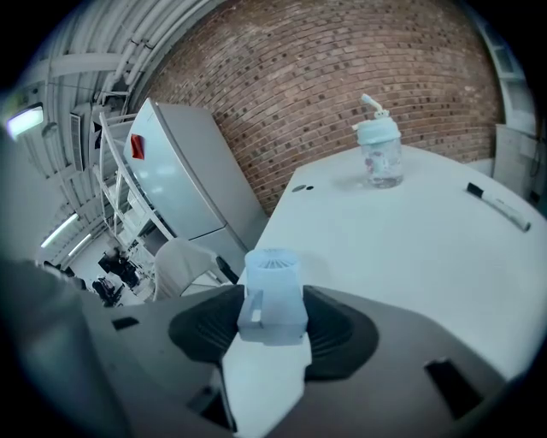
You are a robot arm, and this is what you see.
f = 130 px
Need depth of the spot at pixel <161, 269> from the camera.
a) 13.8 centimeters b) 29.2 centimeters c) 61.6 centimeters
c) 61.6 centimeters
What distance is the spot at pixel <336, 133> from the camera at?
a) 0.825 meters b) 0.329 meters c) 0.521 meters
a) 0.825 meters
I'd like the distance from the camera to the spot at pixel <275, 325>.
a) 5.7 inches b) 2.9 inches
b) 2.9 inches
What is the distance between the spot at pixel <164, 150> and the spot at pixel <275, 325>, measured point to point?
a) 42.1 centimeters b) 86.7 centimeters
b) 86.7 centimeters
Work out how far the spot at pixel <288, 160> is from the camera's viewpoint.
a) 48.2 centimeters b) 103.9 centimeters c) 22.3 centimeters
b) 103.9 centimeters
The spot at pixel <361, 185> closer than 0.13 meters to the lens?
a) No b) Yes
a) No
